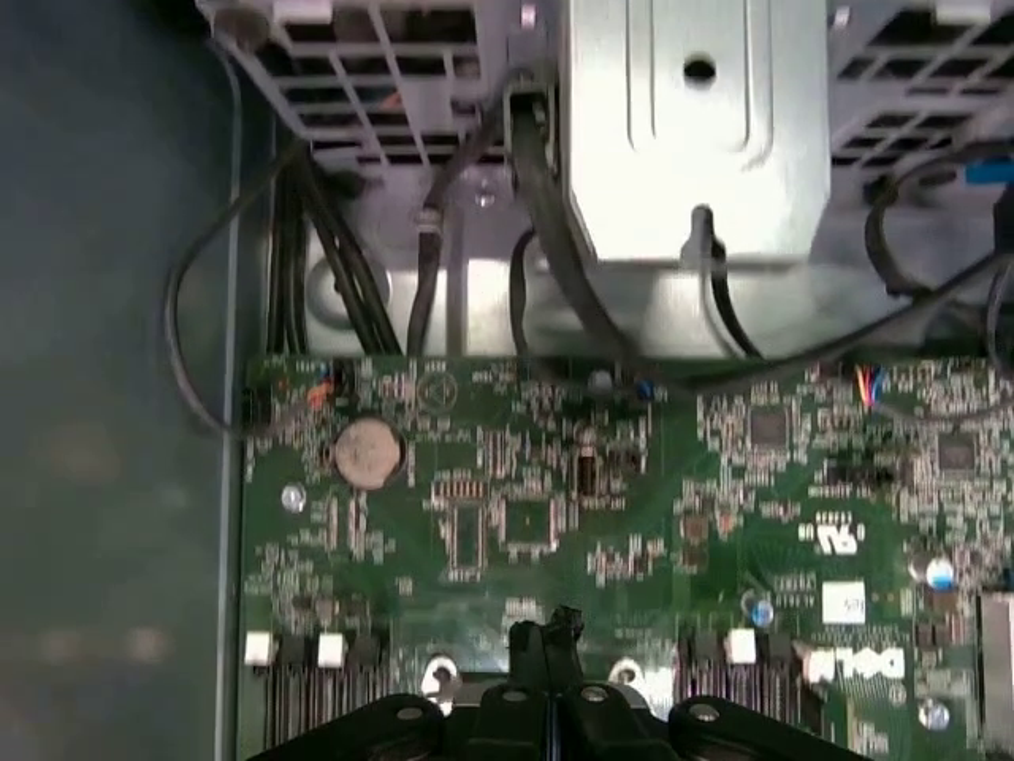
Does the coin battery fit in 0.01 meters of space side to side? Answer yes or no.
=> No
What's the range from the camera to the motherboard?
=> About 0.196 meters
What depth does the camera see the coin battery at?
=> About 0.192 meters
